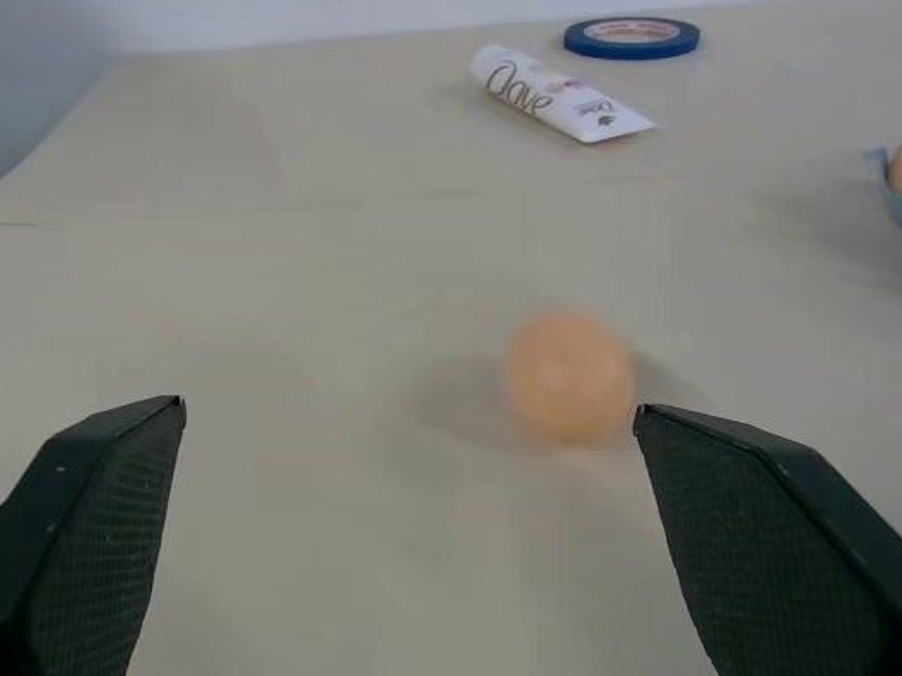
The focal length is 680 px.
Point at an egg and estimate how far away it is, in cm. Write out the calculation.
Pixel: (567, 379)
Opposite edges: (505, 378), (634, 378)
Size in pixels = 634 - 505 = 129 px
Physical size: about 4.0 cm
Depth = focal length * physical size / size in pixels = 680 * 4.0 / 129 = 21.1 cm
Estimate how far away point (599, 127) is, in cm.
42.9
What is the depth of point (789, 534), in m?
0.07
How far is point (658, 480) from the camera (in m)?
0.10
